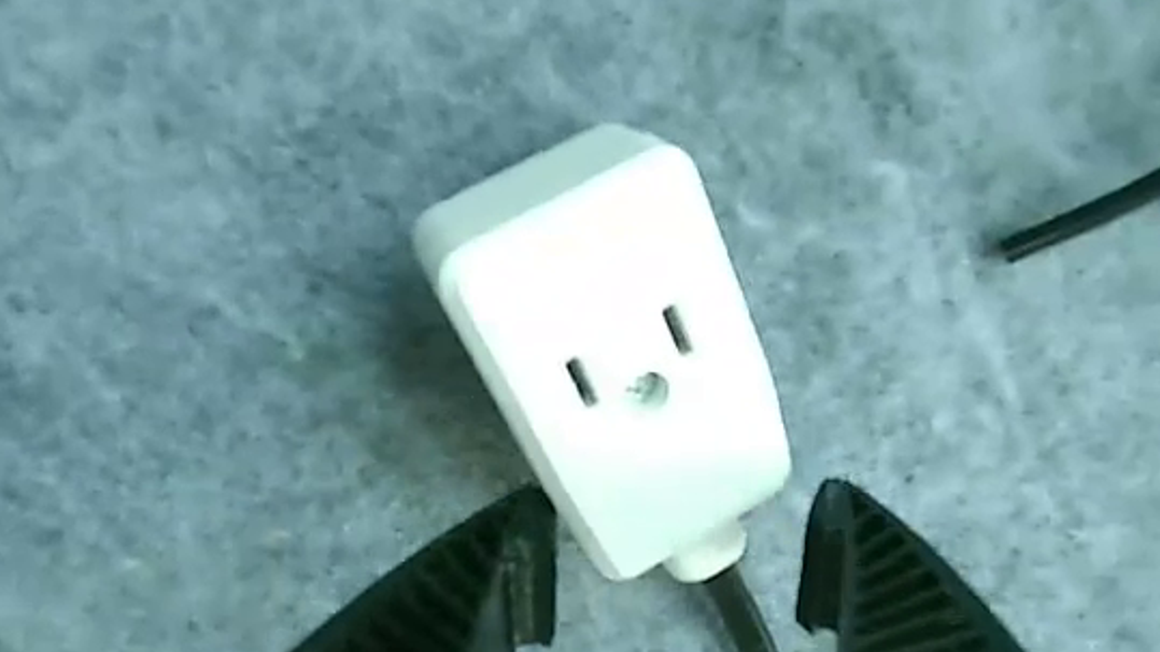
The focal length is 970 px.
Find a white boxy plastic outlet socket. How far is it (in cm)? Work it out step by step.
Location: (605, 332)
Edges: (508, 424), (745, 305)
Size in the image = √((745 - 508)² + (424 - 305)²) = 265 px
Physical size ≈ 2.9 cm
Distance from the camera = focal length · physical size / size in the image = 970 · 2.9 / 265 = 10.6 cm
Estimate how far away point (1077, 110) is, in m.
0.131
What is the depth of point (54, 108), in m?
0.116
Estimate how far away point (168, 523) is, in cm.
13.0
